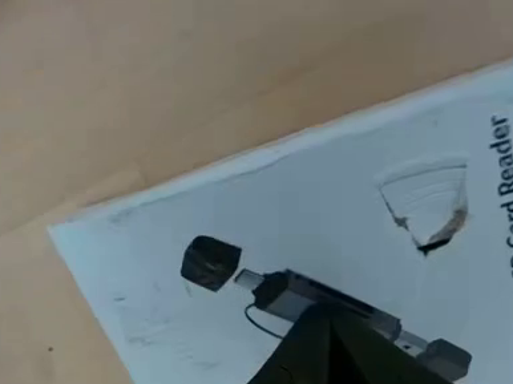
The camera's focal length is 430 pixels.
<question>The gripper should point straight at the white card-reader package at x=344, y=227. How far must it move in each in-plane direction?</question>
<answer>right by 0.005 meters, up by 0.025 meters</answer>
<question>distance camera the white card-reader package at x=344, y=227</question>
<answer>0.100 meters</answer>
